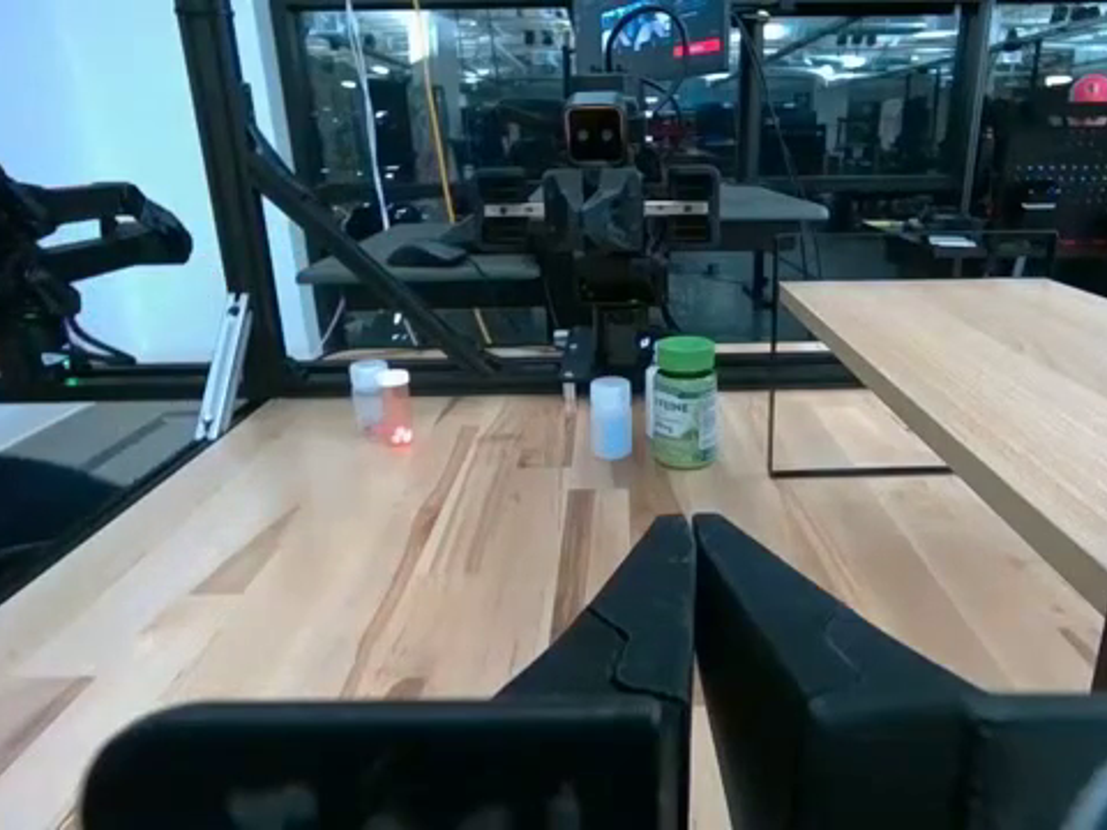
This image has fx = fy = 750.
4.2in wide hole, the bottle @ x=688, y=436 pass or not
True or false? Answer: True
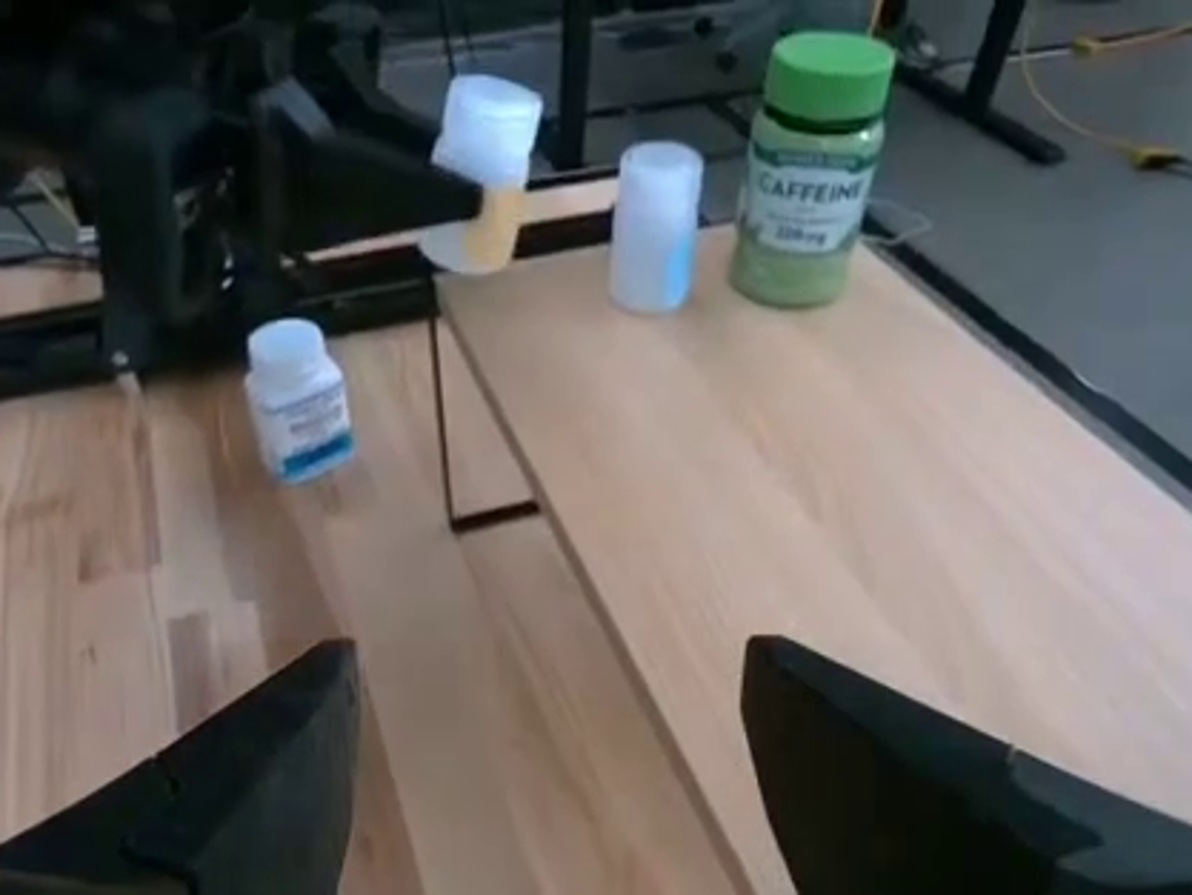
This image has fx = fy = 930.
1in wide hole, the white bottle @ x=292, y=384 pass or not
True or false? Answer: False
